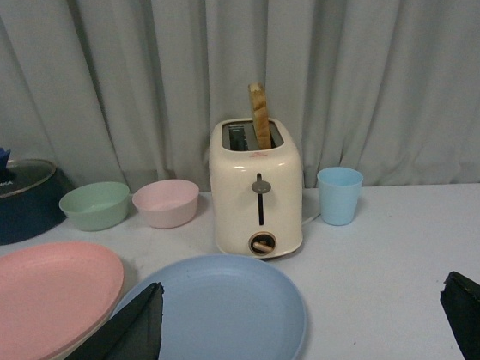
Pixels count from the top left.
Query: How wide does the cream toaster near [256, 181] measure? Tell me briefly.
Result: Measured across, the cream toaster near [256, 181] comes to 125 mm.
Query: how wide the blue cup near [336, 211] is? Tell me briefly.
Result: In reality, the blue cup near [336, 211] is 65 mm wide.
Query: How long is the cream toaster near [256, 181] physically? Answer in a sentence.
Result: Measured end to end, the cream toaster near [256, 181] is approximately 189 mm.
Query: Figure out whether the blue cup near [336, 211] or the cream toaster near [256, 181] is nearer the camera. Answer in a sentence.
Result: The nearer to the camera, of the cream toaster near [256, 181] and the blue cup near [336, 211], is the cream toaster.
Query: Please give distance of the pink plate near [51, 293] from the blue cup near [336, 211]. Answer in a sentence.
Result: The direct distance between the pink plate near [51, 293] and the blue cup near [336, 211] works out to 445 mm.
